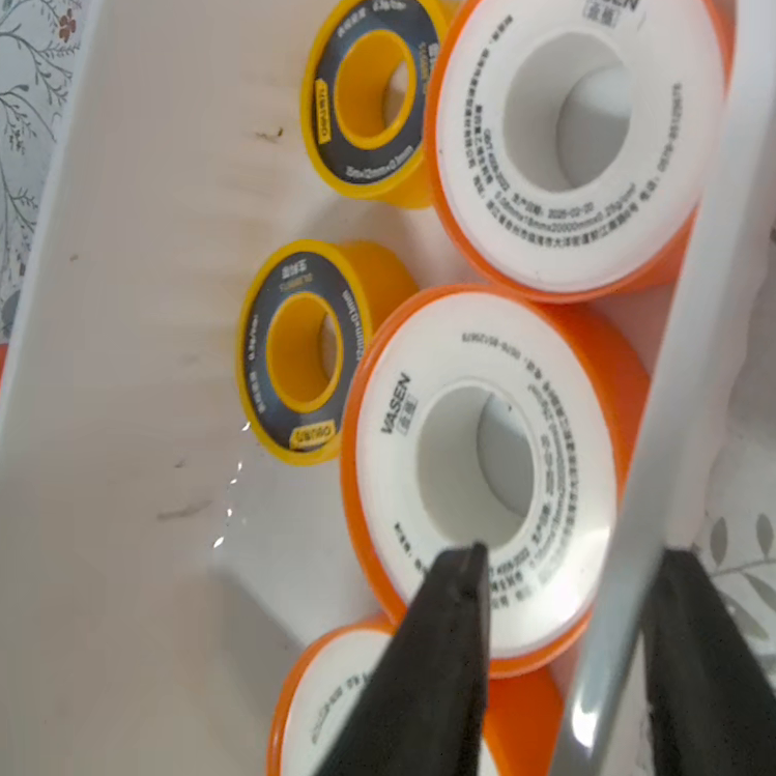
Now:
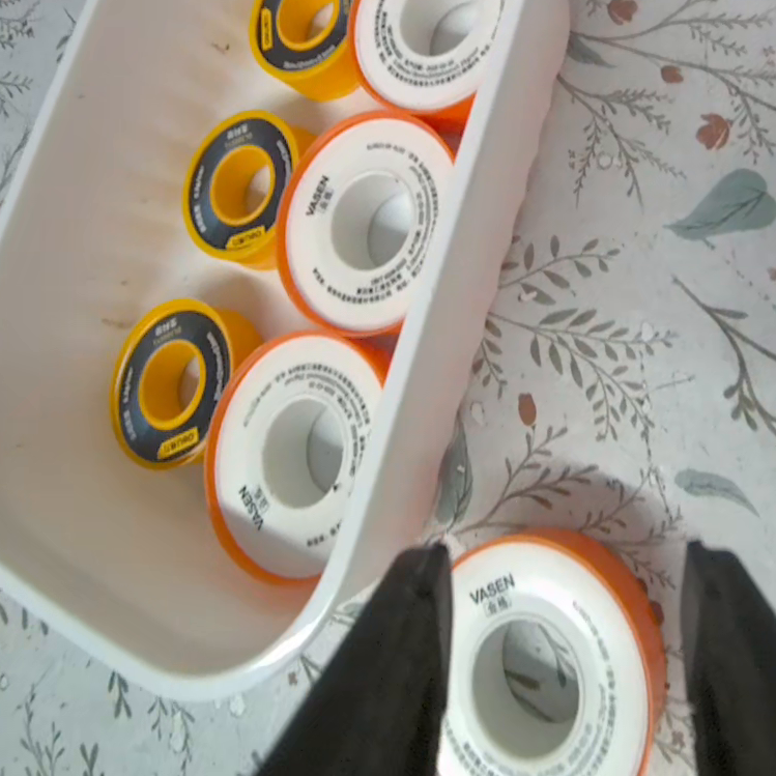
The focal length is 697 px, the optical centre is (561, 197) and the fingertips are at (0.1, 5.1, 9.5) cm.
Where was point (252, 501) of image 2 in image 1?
out of view
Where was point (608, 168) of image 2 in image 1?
out of view
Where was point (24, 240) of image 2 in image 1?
[30, 427]
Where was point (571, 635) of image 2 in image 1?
out of view
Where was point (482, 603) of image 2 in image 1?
out of view
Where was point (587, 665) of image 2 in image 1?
out of view
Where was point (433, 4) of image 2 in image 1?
[554, 77]
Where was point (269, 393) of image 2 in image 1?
[341, 703]
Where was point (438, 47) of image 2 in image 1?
[567, 161]
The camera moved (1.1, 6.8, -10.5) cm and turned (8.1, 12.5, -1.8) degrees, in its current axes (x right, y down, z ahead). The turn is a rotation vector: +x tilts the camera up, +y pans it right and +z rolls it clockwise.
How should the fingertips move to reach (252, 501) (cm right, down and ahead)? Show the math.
Match in image 1: out of view, so can't triangulate
Estimated depth ≈ 22.3 cm
Right of the camera ≈ -9.9 cm
Down from the camera ≈ 9.1 cm
Offset = (right, down, depth) − fingertips = (-9.9, 9.1, 22.3) − (0.1, 5.1, 9.5) = (-10.0, 4.0, 12.8) cm
Between the fingers? no
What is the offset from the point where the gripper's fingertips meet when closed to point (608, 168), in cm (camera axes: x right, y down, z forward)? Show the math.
Match in image 1: out of view, so can't triangulate
Estimated depth ≈ 24.1 cm
Right of the camera = (x − centre x) × depth ÷ focal length = (608 − 561) × 24.1 ÷ 697 = 1.6 cm
Down from the camera = (y − centre y) × depth ÷ focal length = (168 − 197) × 24.1 ÷ 697 = -1.0 cm
Offset = (right, down, depth) − fingertips = (1.6, -1.0, 24.1) − (0.1, 5.1, 9.5) = (1.5, -6.1, 14.6) cm
Between the fingers? no
